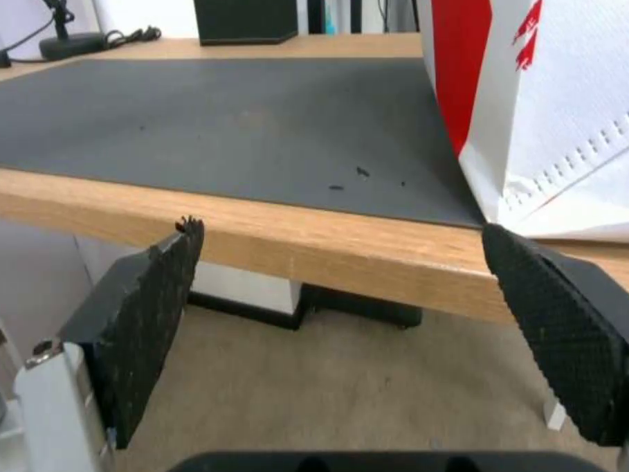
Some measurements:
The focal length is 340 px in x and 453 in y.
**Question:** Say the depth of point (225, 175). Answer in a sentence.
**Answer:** From the viewpoint of this photo, point (225, 175) is 11.2in away.

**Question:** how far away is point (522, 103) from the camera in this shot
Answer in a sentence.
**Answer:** Point (522, 103) is at a depth of 6.5in.

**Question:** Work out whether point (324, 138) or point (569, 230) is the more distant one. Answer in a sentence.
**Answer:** In this photo, of point (324, 138) and point (569, 230), the more distant one is point (324, 138).

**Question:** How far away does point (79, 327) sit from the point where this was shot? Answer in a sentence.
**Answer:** In this image, the depth of point (79, 327) is roughly 2.9in.

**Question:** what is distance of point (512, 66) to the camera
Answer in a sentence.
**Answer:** The camera sees point (512, 66) at a depth of 6.5in.

